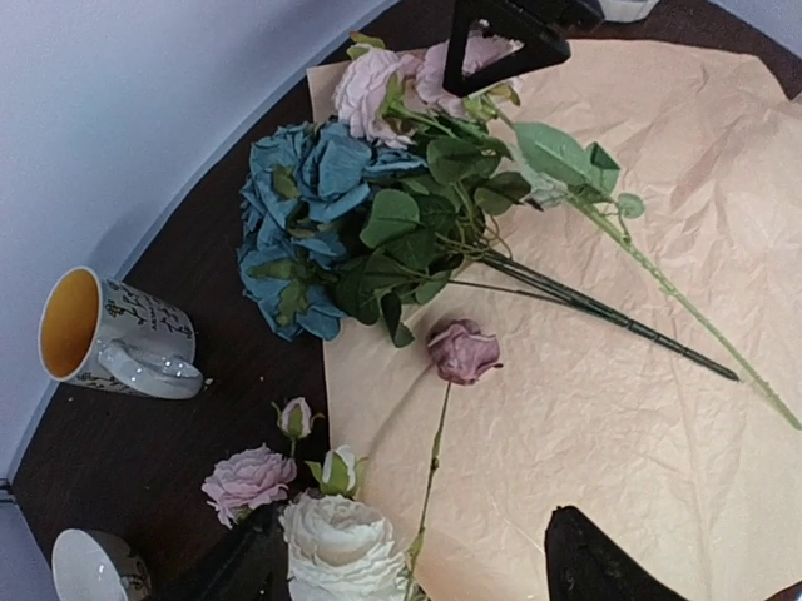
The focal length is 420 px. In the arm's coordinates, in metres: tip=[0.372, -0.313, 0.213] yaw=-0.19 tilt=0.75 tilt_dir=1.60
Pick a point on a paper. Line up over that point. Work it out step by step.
Paper: pixel (599, 422)
Going straight down, the gripper lands at: (472, 472)
Error right in the picture: about 0.092 m
Error up in the picture: about 0.031 m
Picture right, in the arm's axes = (cos(yaw), sin(yaw)) = (cos(-0.19), sin(-0.19)) = (0.982, -0.189)
Picture up, in the arm's axes = (-sin(yaw), cos(yaw)) = (0.189, 0.982)
Move = error right * picture right + error up * picture up = 0.092 * (0.982, -0.189) + 0.031 * (0.189, 0.982) = (0.096, 0.013) m
Goal = tip + move = (0.372, -0.313) + (0.096, 0.013) = (0.468, -0.300) m
Distance to move = sqrt(0.096^2 + 0.013^2) = 0.097 m
Lined up before moving (within 0.02 m)? 0.097 >= 0.02, so no
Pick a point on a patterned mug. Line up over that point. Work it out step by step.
Patterned mug: pixel (109, 337)
Going straight down, the gripper lands at: (472, 472)
Error right in the picture: about -0.230 m
Error up in the picture: about 0.077 m
Picture right, in the arm's axes = (cos(yaw), sin(yaw)) = (cos(-0.19), sin(-0.19)) = (0.982, -0.189)
Picture up, in the arm's axes = (-sin(yaw), cos(yaw)) = (0.189, 0.982)
Move = error right * picture right + error up * picture up = -0.230 * (0.982, -0.189) + 0.077 * (0.189, 0.982) = (-0.211, 0.119) m
Goal = tip + move = (0.372, -0.313) + (-0.211, 0.119) = (0.161, -0.194) m
Distance to move = sqrt((-0.211)^2 + 0.119^2) = 0.242 m
Lined up before moving (within 0.02 m)? 0.242 >= 0.02, so no
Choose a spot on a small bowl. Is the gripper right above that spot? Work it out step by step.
Small bowl: pixel (95, 566)
Going straight down, the gripper lands at: (472, 472)
Error right in the picture: about -0.345 m
Error up in the picture: about -0.129 m
Picture right, in the arm's axes = (cos(yaw), sin(yaw)) = (cos(-0.19), sin(-0.19)) = (0.982, -0.189)
Picture up, in the arm's axes = (-sin(yaw), cos(yaw)) = (0.189, 0.982)
Move = error right * picture right + error up * picture up = -0.345 * (0.982, -0.189) + (-0.129) * (0.189, 0.982) = (-0.363, -0.061) m
Goal = tip + move = (0.372, -0.313) + (-0.363, -0.061) = (0.009, -0.374) m
Distance to move = sqrt((-0.363)^2 + (-0.061)^2) = 0.368 m
Lined up (within 0.02 m)? 0.368 >= 0.02, so no
